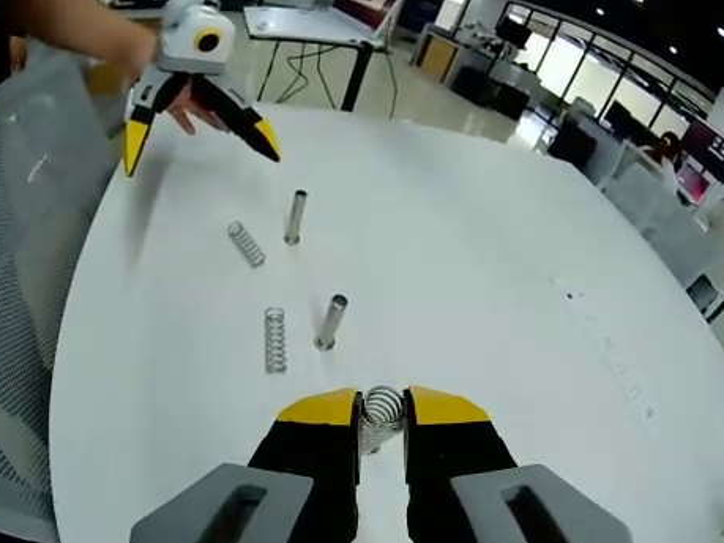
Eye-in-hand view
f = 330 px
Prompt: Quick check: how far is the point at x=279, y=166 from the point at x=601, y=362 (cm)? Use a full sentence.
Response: The actual distance between the point at x=279, y=166 and the point at x=601, y=362 is close to 49.8 cm.

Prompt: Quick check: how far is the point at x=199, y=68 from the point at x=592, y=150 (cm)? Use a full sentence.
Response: The actual distance between the point at x=199, y=68 and the point at x=592, y=150 is close to 470.7 cm.

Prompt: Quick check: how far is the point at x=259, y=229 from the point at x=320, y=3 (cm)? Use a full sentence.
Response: The actual distance between the point at x=259, y=229 and the point at x=320, y=3 is close to 531.0 cm.

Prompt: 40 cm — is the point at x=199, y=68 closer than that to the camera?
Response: Yes

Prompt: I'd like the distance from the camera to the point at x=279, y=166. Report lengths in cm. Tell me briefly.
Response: The point at x=279, y=166 is at a depth of 42.4 cm.

